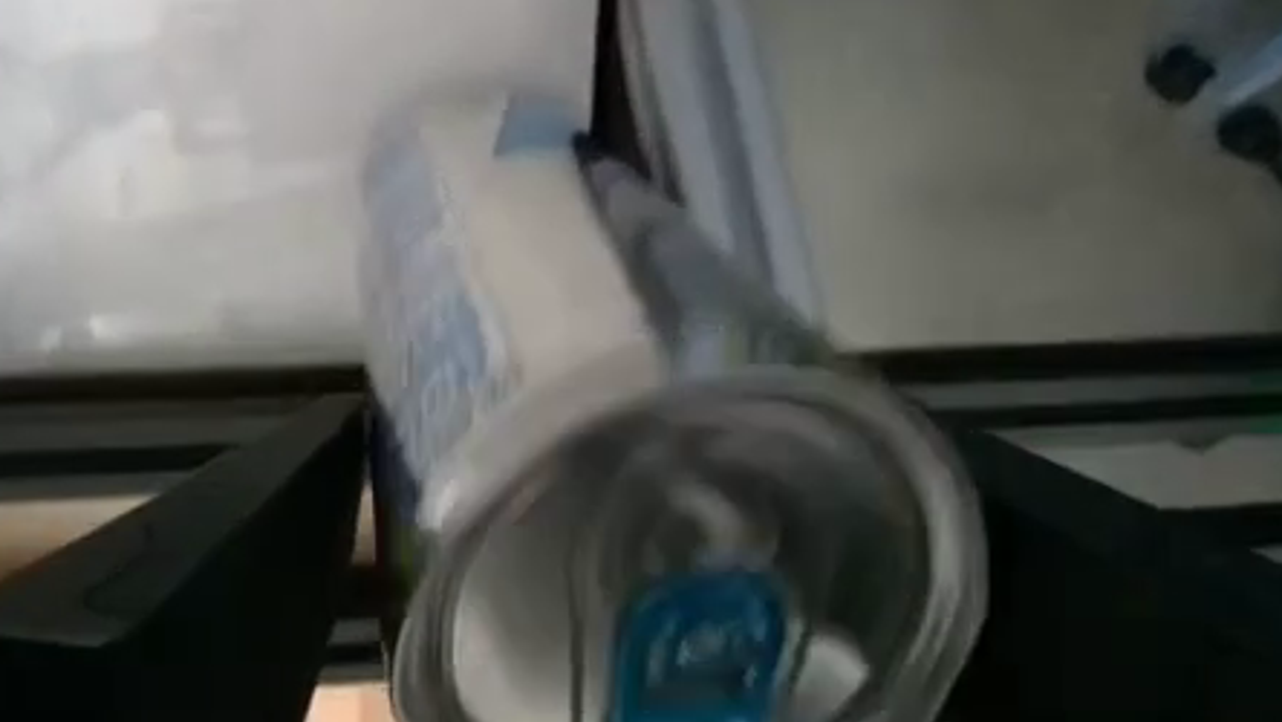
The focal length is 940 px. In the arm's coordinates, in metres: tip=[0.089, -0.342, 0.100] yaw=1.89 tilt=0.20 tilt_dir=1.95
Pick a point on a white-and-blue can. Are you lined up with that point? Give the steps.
White-and-blue can: at (512, 345)
Spot straight below the gripper: (606, 432)
Gap right in the picture ~ -0.015 m
Gap up in the picture ~ 0.020 m
Picture right, in the arm's axes = (cos(yaw), sin(yaw)) = (cos(1.89), sin(1.89)) = (-0.314, 0.949)
Picture up, in the arm's axes = (-sin(yaw), cos(yaw)) = (-0.949, -0.314)
Move = gap right * picture right + gap up * picture up = -0.015 * (-0.314, 0.949) + 0.020 * (-0.949, -0.314) = (-0.014, -0.021) m
New position = tip + move = (0.089, -0.342) + (-0.014, -0.021) = (0.075, -0.363) m
Length of the move = sqrt((-0.014)**2 + (-0.021)**2) = 0.025 m
Lined up (within 0.02 m)? 0.025 >= 0.02, so no
